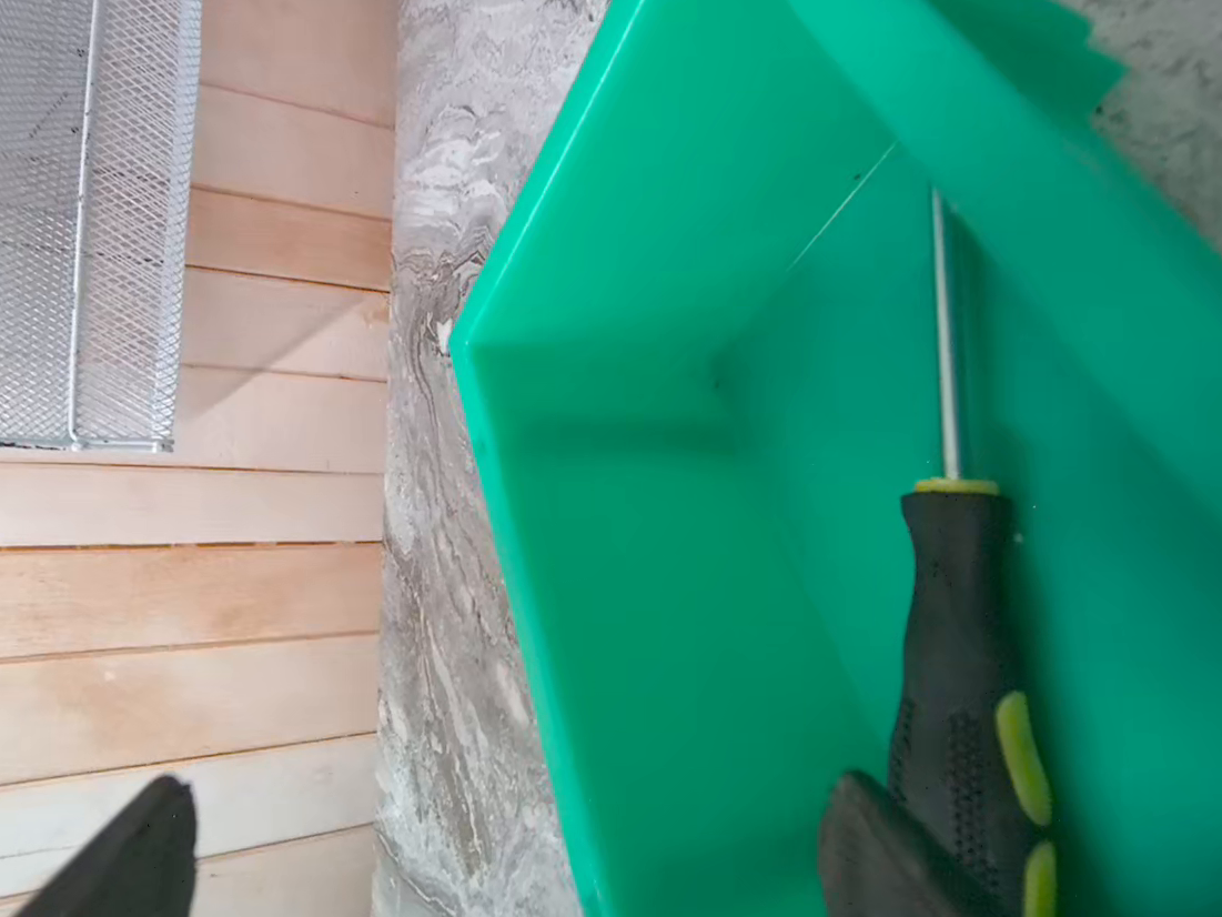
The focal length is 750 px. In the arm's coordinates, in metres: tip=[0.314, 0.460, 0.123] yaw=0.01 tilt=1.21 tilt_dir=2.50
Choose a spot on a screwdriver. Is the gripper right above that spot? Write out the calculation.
Screwdriver: pixel (955, 650)
Spot straight below the gripper: (985, 738)
Error right in the picture ≈ -0.004 m
Error up in the picture ≈ 0.013 m
Picture right, in the arm's axes = (cos(yaw), sin(yaw)) = (cos(0.01), sin(0.01)) = (1.000, 0.010)
Picture up, in the arm's axes = (-sin(yaw), cos(yaw)) = (-0.010, 1.000)
Move = error right * picture right + error up * picture up = -0.004 * (1.000, 0.010) + 0.013 * (-0.010, 1.000) = (-0.004, 0.013) m
Goal = tip + move = (0.314, 0.460) + (-0.004, 0.013) = (0.310, 0.473) m
Length of the move = sqrt((-0.004)^2 + 0.013^2) = 0.014 m
Lined up (within 0.02 m)? 0.014 < 0.02, so yes
